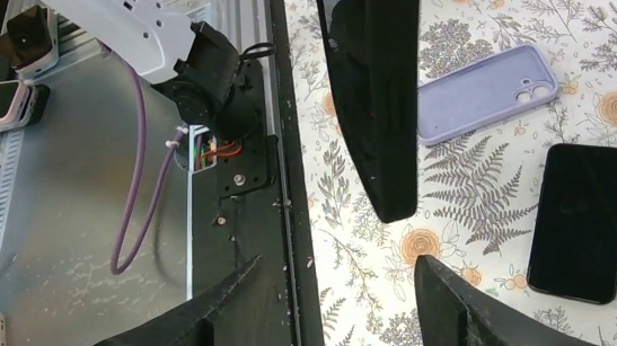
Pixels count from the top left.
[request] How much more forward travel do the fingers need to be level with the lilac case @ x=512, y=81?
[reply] 32.8 cm from the fingertips.
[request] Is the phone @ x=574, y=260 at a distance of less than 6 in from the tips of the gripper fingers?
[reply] No.
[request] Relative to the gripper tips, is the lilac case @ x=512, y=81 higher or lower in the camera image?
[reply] In the camera image, the lilac case @ x=512, y=81 appears higher than the gripper tips.
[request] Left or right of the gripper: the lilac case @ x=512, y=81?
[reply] Right, as far as I can tell.
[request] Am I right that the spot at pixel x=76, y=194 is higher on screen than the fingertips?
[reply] Yes.
